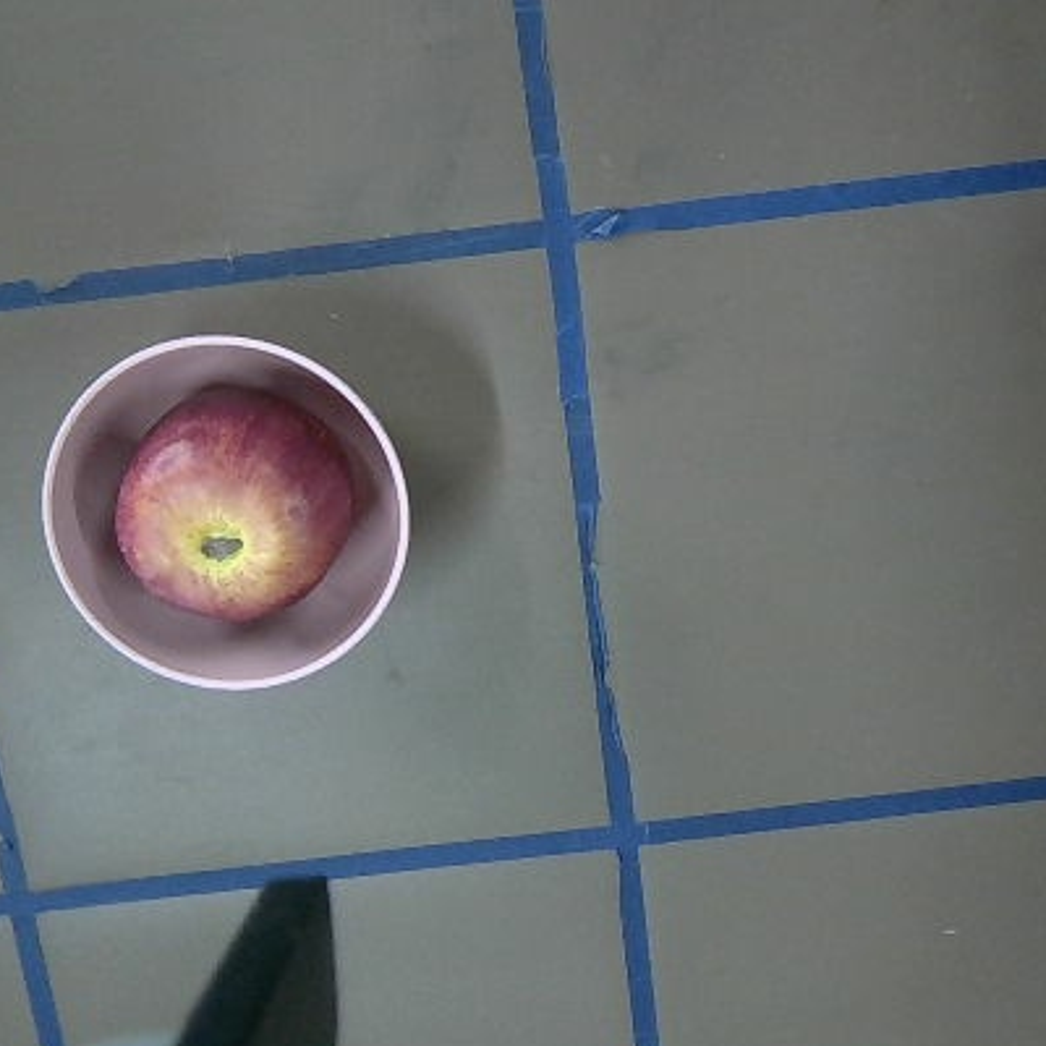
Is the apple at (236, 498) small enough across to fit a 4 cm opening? no
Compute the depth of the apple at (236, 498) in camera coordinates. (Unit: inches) 14.9 in
